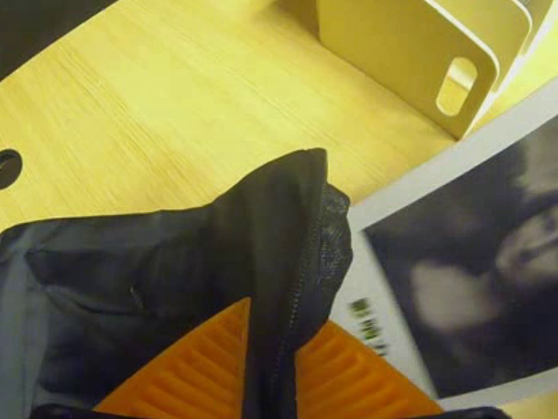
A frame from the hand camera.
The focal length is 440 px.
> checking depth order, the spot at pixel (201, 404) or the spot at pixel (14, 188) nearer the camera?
the spot at pixel (201, 404)
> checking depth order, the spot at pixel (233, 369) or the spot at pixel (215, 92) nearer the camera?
the spot at pixel (233, 369)
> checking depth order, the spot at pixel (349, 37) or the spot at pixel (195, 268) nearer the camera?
the spot at pixel (195, 268)
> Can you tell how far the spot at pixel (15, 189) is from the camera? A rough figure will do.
17 inches
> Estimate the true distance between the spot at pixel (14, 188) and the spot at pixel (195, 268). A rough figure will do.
10 inches
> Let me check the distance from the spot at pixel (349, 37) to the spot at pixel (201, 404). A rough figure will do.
17 inches
